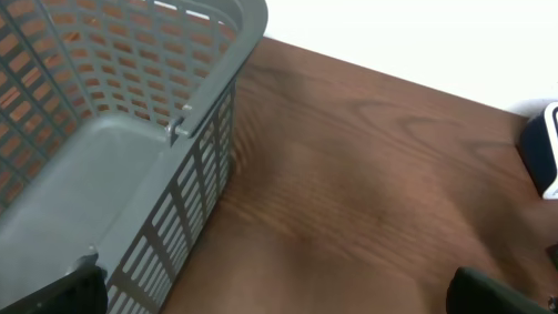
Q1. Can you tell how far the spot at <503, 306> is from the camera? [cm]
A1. About 7.5cm.

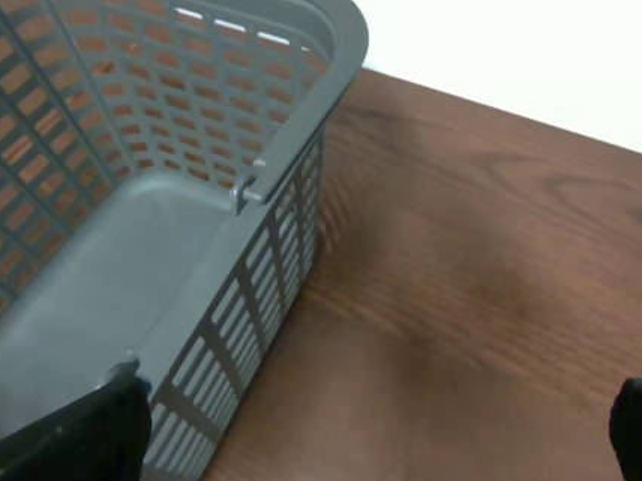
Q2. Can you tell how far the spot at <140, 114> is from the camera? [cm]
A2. About 49.2cm.

